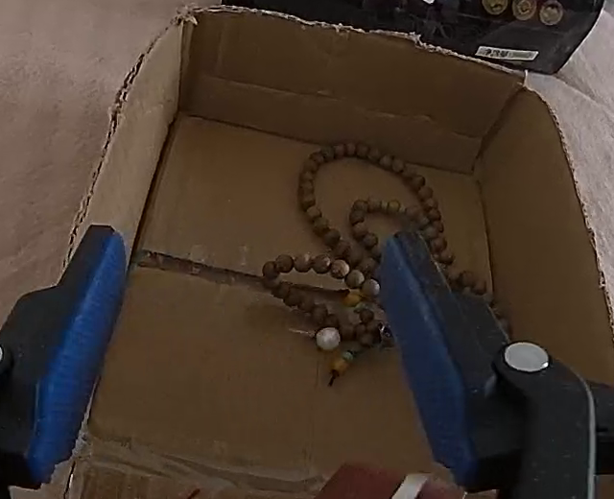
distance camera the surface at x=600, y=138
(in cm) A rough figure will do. 34
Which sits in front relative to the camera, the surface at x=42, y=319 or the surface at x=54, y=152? surface at x=42, y=319
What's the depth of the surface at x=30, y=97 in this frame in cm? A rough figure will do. 26
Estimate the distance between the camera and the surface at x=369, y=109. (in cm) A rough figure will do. 27
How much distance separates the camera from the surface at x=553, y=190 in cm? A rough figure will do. 23
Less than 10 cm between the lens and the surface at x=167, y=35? No
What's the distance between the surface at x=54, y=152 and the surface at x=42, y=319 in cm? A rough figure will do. 18
